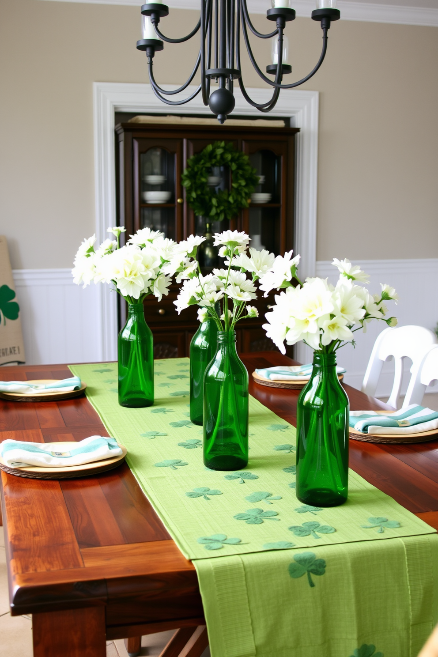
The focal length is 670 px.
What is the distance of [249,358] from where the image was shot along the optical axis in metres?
2.58

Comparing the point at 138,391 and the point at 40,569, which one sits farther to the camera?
the point at 138,391

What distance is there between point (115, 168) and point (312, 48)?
1.55m

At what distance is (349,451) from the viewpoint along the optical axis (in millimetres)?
1430

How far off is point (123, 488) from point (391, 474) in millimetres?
548

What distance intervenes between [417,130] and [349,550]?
4.31 m

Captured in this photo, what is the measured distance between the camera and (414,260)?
492 cm

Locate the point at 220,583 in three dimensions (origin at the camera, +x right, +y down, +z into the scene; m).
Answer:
(0.00, 0.37, 0.99)

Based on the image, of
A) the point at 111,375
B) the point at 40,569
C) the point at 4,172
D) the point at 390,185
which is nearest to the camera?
the point at 40,569

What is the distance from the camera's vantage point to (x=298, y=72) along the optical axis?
14.6ft

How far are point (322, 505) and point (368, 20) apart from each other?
4190 millimetres

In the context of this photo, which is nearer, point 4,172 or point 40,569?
point 40,569

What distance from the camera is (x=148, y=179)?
406 centimetres

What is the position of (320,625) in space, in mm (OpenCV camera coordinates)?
(153, 450, 1016)

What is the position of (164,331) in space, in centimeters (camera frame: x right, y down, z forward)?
(-33, 2, 411)

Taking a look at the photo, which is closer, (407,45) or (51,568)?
(51,568)

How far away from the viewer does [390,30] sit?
15.1 ft

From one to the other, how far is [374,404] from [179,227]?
241 centimetres

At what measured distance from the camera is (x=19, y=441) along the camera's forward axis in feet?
4.93

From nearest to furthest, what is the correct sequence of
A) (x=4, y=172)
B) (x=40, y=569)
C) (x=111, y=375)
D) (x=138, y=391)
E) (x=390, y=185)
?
(x=40, y=569) → (x=138, y=391) → (x=111, y=375) → (x=4, y=172) → (x=390, y=185)

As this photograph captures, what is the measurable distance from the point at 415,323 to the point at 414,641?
161 inches

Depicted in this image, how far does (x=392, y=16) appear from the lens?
4.58 meters

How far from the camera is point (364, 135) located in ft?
15.3
